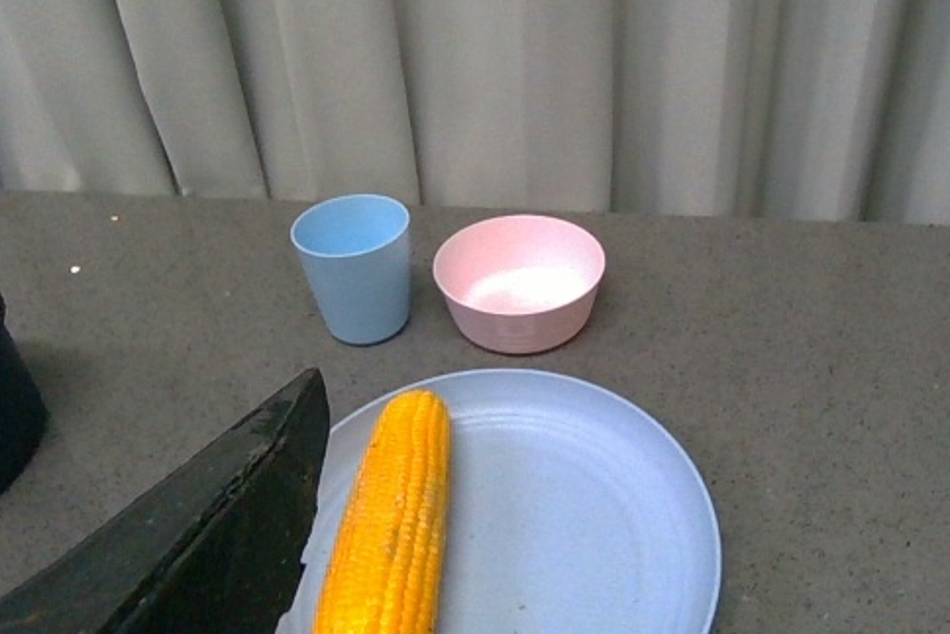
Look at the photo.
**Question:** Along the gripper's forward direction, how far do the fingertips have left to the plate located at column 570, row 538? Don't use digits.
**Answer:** eighteen centimetres

